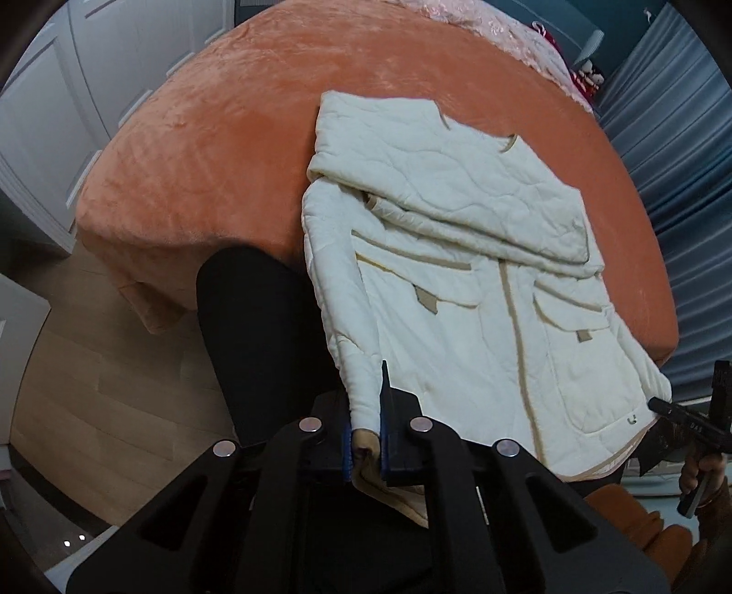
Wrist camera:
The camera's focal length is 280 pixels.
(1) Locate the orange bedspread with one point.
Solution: <220, 137>
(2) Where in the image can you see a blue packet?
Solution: Not in this picture
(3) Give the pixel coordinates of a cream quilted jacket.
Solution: <458, 293>
